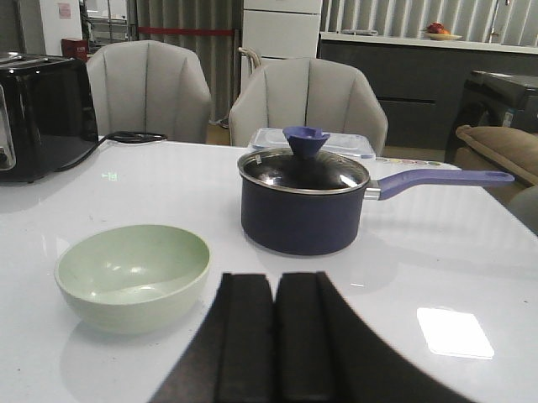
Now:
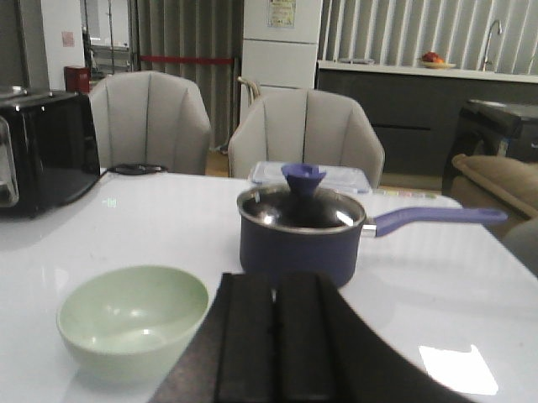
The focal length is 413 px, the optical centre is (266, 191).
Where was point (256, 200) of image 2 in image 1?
[258, 162]
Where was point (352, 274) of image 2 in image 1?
[355, 236]
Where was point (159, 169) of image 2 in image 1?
[158, 137]
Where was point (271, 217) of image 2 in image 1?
[272, 179]
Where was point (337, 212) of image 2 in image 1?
[340, 175]
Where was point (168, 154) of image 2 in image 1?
[168, 123]
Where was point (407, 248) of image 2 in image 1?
[410, 213]
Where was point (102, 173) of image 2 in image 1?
[100, 140]
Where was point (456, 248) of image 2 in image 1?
[460, 212]
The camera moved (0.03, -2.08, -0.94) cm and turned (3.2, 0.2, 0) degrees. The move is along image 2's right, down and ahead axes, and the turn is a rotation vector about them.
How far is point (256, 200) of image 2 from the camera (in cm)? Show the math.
Same point in image 1: (258, 162)
Lens distortion: small
Without the rotation = (258, 162) rotated by (-3.2, -0.2, 0) degrees = (257, 185)
Disparity in y = 185 - 200 = -15 px
Pixels from centre = 185 - 191 = -6 px
Depth = (focal length * move down - pixels from centre * move ahead) / disparity = (413 * (-2.08) - (-6) * (-0.94)) / (-15) = (-859.04 - 5.64) / (-15) = -864.68 / (-15) = 57.6 cm
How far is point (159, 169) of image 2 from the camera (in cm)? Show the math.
Same point in image 1: (158, 137)
Lens distortion: small
Without the rotation = (158, 137) rotated by (-3.2, -0.2, 0) degrees = (157, 160)
Disparity in y = 160 - 169 = -9 px, too small to triangulate
Depth ~ 96.6 cm
